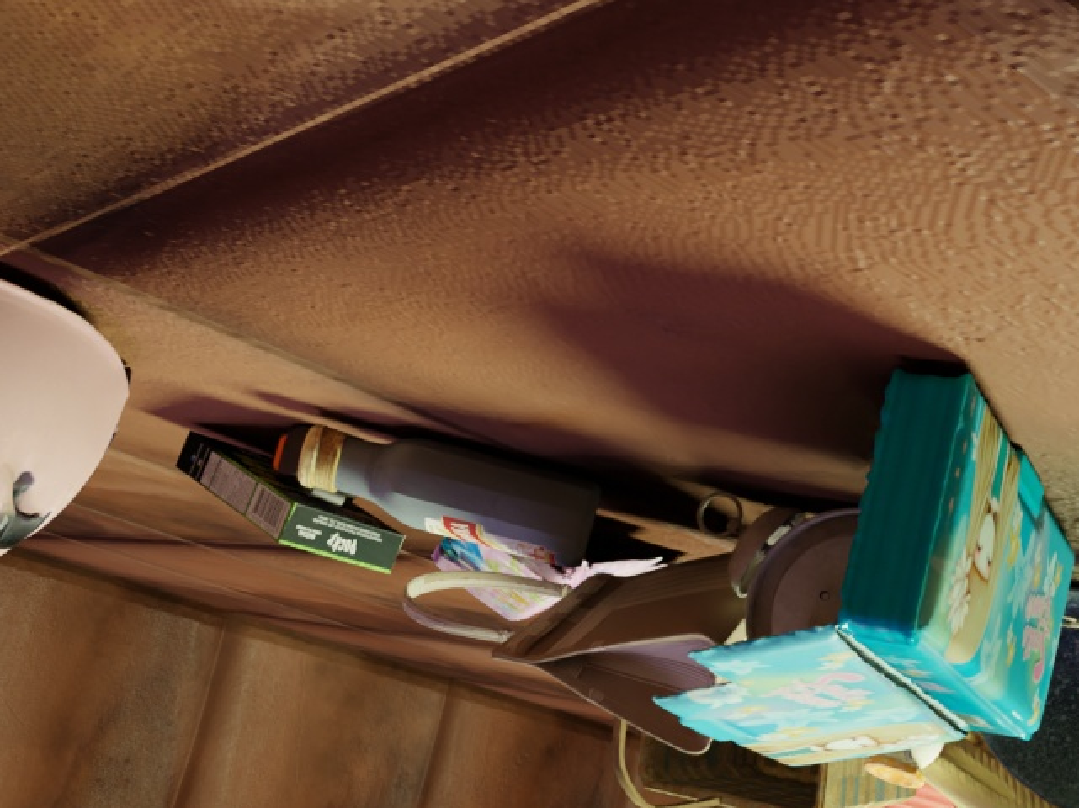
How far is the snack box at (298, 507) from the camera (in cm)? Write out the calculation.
Edges: (180, 452), (393, 567)
Physical span ≈ 14.9 cm
Apparent span = √((393 − 180)² + (567 − 452)²) = 242 px
Focal length ≈ 1540 px
Distance from the camera = focal length × physical span / apparent span = 1540 × 14.9 / 242 = 94.8 cm
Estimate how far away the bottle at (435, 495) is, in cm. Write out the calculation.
Edges: (276, 449), (592, 528)
Physical span ≈ 17.7 cm
Apparent span = √((592 − 276)² + (528 − 449)²) = 326 px
Distance from the camera = focal length × physical span / apparent span = 1540 × 17.7 / 326 = 83.6 cm
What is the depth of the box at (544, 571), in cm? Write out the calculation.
Edges: (436, 546), (665, 565)
Physical span ≈ 15.3 cm
Apparent span = √((665 − 436)² + (565 − 546)²) = 230 px
Distance from the camera = focal length × physical span / apparent span = 1540 × 15.3 / 230 = 102.4 cm
